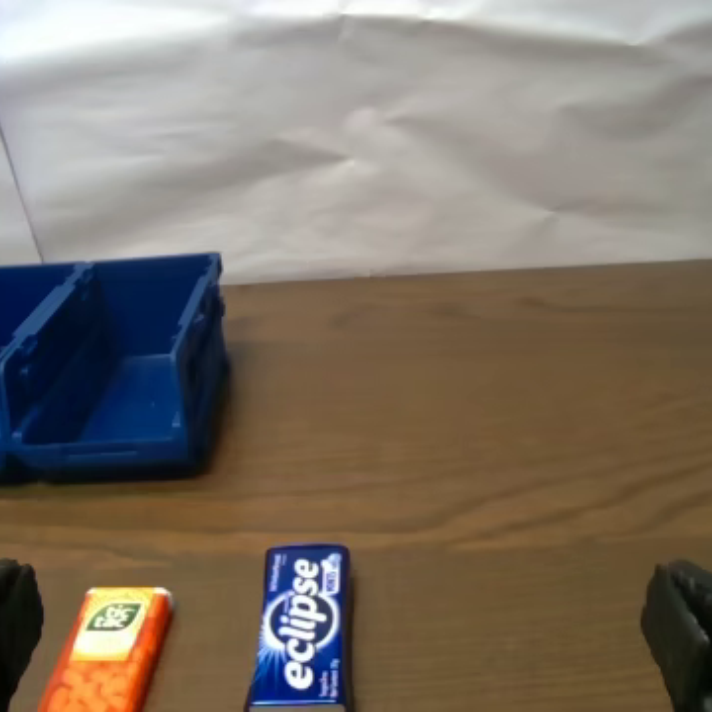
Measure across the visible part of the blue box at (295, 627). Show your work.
True span ~ 3.5 cm
Edge pixels: (262, 627), (347, 627)
Apparent span = 347 - 262 = 85 px
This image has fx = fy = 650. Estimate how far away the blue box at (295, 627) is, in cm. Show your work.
Depth = focal length * true span / apparent span = 650 * 3.5 / 85 = 26.8 cm
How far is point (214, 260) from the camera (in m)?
0.454
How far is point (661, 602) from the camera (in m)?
0.089
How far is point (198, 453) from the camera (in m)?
0.376
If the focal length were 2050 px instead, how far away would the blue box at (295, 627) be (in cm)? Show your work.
Depth = focal length * true span / apparent span = 2050 * 3.5 / 85 = 84.4 cm
